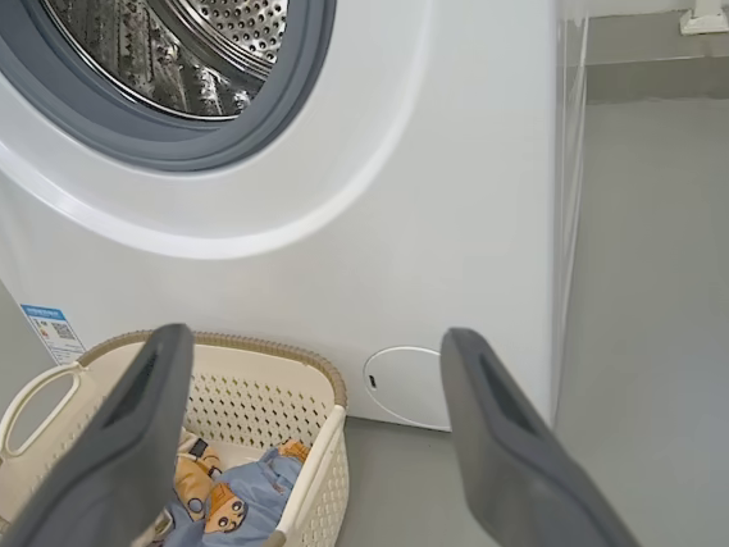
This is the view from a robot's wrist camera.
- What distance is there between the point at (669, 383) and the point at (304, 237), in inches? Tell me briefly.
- The straight-line distance between the point at (669, 383) and the point at (304, 237) is 15.0 inches.
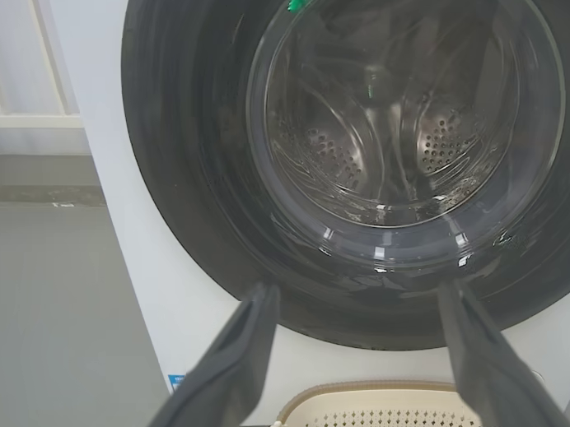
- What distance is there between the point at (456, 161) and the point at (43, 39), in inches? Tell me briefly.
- The straight-line distance between the point at (456, 161) and the point at (43, 39) is 43.4 inches.
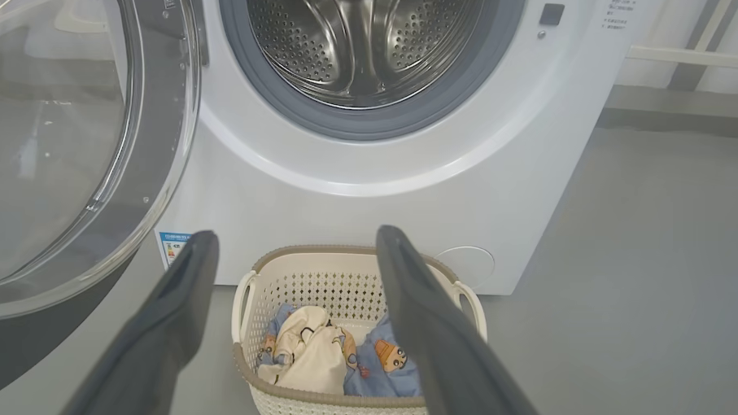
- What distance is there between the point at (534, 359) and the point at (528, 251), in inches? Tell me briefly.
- The straight-line distance between the point at (534, 359) and the point at (528, 251) is 6.2 inches.
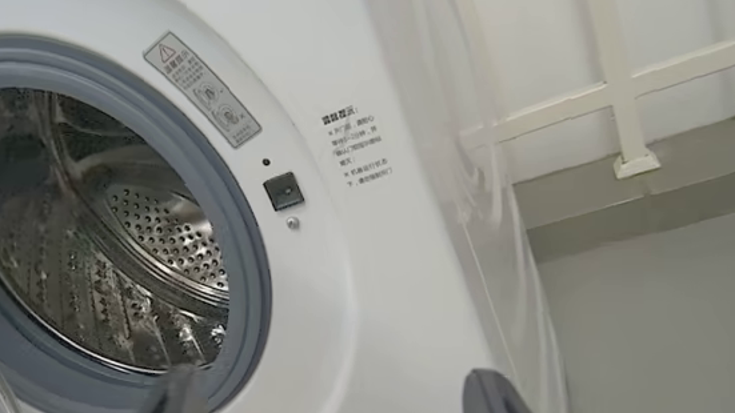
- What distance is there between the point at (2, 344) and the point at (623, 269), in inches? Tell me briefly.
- The straight-line distance between the point at (2, 344) and the point at (623, 269) is 35.0 inches.
